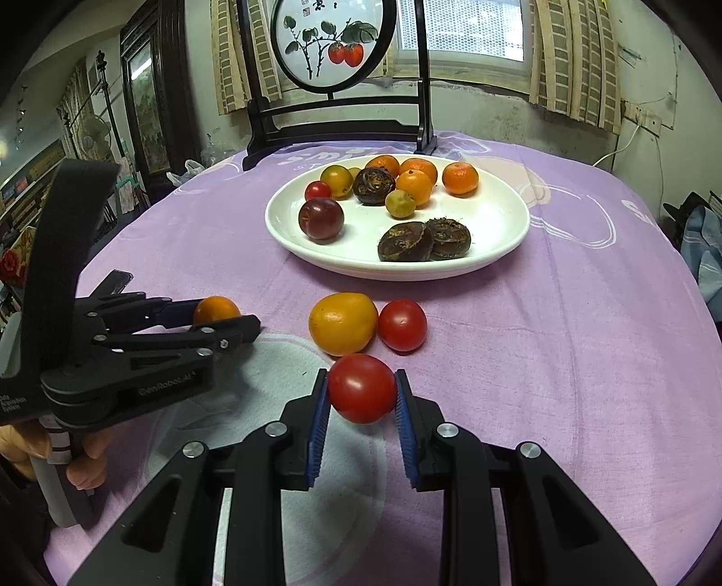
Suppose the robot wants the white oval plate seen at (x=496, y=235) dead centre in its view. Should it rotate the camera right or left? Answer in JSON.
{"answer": "right"}
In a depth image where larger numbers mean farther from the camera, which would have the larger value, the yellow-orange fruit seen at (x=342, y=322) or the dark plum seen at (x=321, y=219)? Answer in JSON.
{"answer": "the dark plum"}
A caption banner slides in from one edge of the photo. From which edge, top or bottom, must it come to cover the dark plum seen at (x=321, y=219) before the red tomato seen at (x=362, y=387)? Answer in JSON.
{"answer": "top"}
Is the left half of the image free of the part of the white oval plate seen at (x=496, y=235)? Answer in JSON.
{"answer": "yes"}
